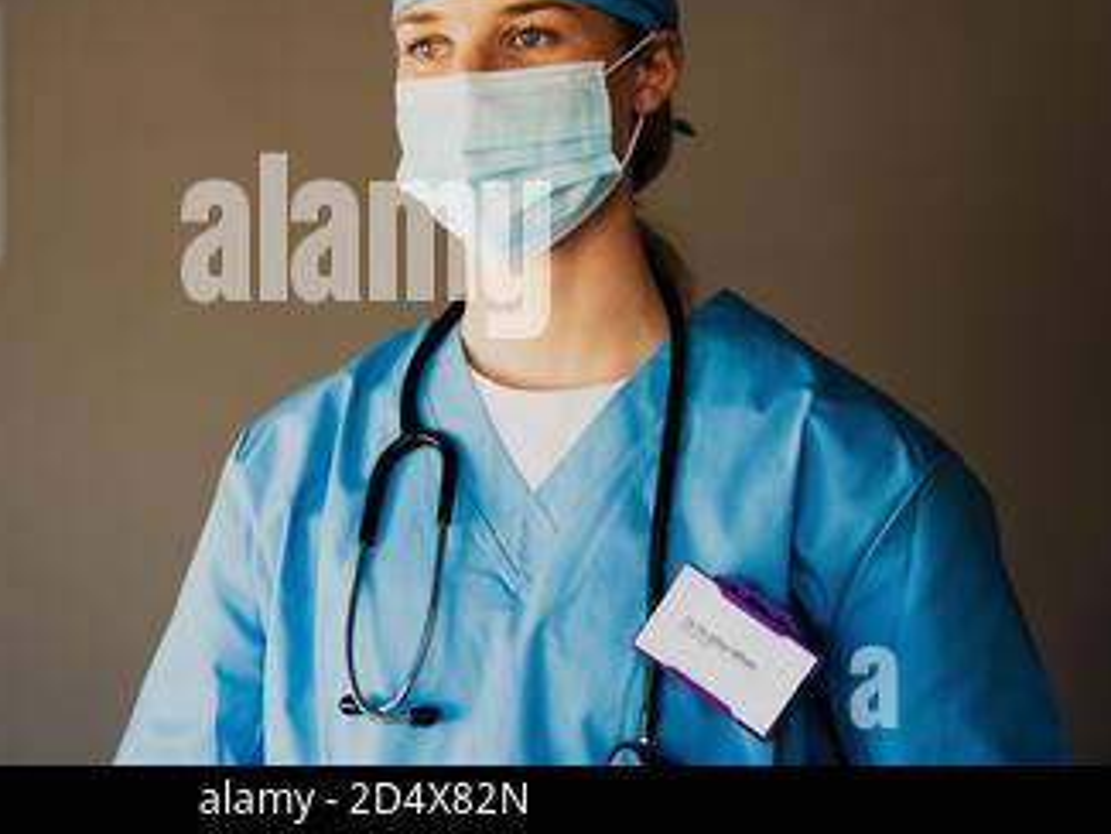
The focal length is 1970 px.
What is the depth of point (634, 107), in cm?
119.3
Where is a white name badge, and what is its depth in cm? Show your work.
Position in the image: (729, 647)
Edge pixels: (664, 599), (791, 695)
Span in the image = sqrt((791 - 664)**2 + (695 - 599)**2) = 159 px
Real span ~ 8.8 cm
Depth = focal length * real span / span in the image = 1970 * 8.8 / 159 = 109.0 cm
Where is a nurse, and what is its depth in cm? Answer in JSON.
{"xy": [576, 422], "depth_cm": 118.2}
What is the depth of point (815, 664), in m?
1.082
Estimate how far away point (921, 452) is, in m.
1.123
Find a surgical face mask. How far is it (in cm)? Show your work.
Position in the image: (511, 152)
Edge pixels: (398, 169), (640, 131)
Span in the image = sqrt((640 - 398)**2 + (169 - 131)**2) = 245 px
Real span ~ 14.7 cm
Depth = focal length * real span / span in the image = 1970 * 14.7 / 245 = 118.2 cm
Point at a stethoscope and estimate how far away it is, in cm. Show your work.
Position in the image: (442, 524)
Edge pixels: (405, 722), (651, 261)
Span in the image = sqrt((651 - 405)**2 + (722 - 261)**2) = 523 px
Real span ~ 29.6 cm
Depth = focal length * real span / span in the image = 1970 * 29.6 / 523 = 111.5 cm
